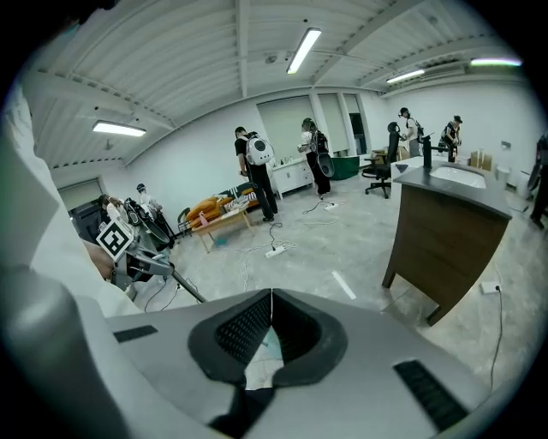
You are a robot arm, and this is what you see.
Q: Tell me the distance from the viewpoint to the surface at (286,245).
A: That's 1.528 m.
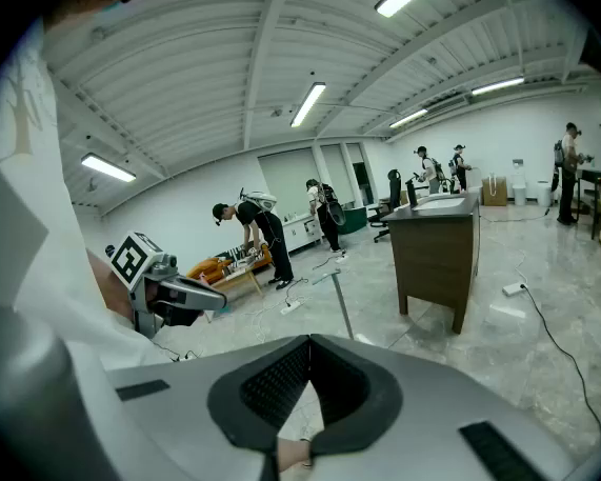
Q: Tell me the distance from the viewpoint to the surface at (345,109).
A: That's 2.823 m.
